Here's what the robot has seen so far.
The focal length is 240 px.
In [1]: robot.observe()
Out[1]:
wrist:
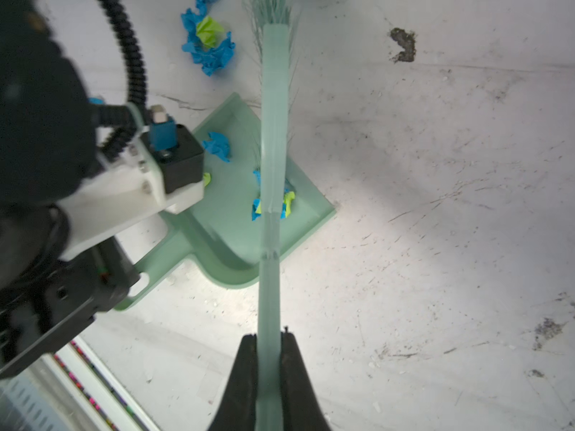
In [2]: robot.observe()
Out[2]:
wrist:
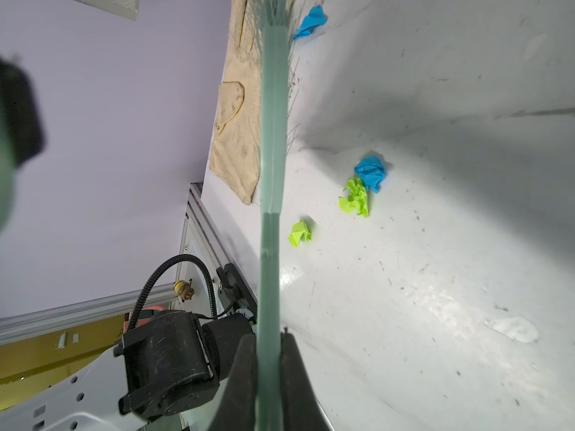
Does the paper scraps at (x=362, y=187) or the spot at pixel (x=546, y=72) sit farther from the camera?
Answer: the paper scraps at (x=362, y=187)
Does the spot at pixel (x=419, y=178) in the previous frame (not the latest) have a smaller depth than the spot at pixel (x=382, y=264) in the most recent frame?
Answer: no
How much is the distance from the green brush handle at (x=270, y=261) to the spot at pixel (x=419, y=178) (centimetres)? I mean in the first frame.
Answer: 18.6 cm
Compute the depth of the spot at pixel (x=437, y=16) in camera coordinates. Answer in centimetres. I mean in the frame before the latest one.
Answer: 21.9 cm
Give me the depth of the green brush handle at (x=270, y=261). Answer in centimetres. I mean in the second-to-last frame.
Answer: 9.3 cm
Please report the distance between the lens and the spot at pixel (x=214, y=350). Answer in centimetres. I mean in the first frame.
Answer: 24.8 cm
